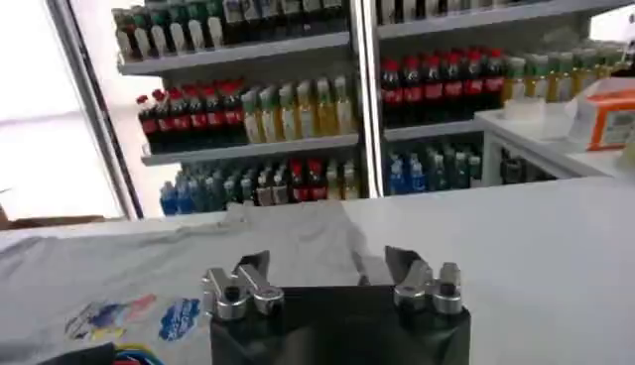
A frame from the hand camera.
Measured from the camera, the farther of the spot at x=609, y=56 and the spot at x=472, y=209 is the spot at x=609, y=56.
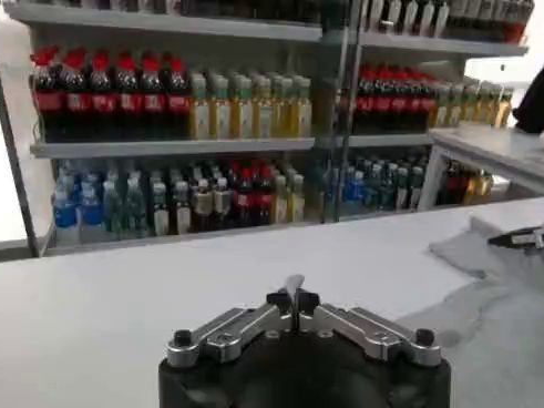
Measured from the camera, the farther of the spot at x=420, y=272 and the spot at x=470, y=112 is the spot at x=470, y=112.
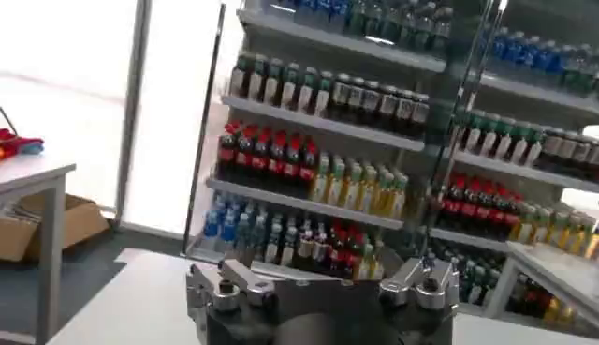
Measured from the camera, the farther of the spot at x=383, y=22 and the spot at x=146, y=72 is the spot at x=146, y=72.
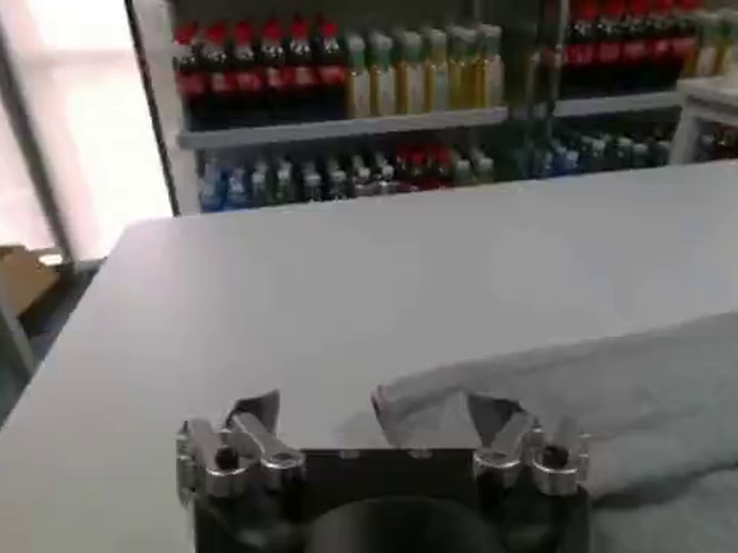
Measured from the camera, the farther of the spot at x=233, y=71 and the spot at x=641, y=220 is the spot at x=233, y=71.
